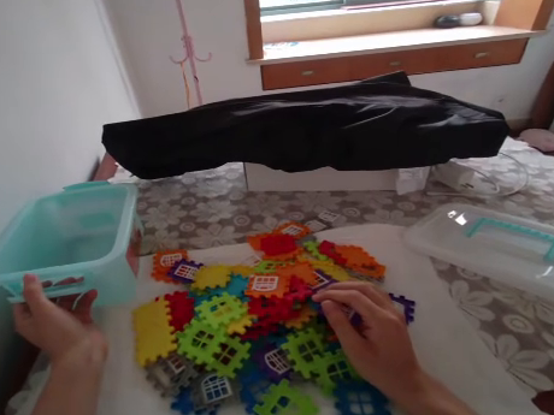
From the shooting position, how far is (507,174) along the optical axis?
0.84 metres

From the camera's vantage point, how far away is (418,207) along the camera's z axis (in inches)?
28.98

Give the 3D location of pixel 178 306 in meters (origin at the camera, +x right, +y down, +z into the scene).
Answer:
(-0.131, 0.171, 0.512)

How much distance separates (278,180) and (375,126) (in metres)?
0.25

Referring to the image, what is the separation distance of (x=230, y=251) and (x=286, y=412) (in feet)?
0.90

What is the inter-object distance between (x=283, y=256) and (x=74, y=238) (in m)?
0.36

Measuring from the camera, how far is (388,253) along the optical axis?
0.62 m

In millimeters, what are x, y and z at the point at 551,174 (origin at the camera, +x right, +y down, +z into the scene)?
(553, -94, 842)

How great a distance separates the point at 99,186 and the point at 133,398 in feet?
1.35

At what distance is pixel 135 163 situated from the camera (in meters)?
0.69

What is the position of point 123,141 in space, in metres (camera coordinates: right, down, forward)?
(-0.275, -0.156, 0.641)

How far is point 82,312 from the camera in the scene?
1.581 ft

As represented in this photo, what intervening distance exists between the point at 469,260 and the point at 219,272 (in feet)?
1.19

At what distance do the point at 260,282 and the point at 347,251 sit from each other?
0.552ft

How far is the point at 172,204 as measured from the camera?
2.479ft

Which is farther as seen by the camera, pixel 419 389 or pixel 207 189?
pixel 207 189

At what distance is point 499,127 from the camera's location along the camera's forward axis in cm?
65.8

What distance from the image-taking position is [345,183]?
2.651 ft

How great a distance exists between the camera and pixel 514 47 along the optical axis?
7.213ft
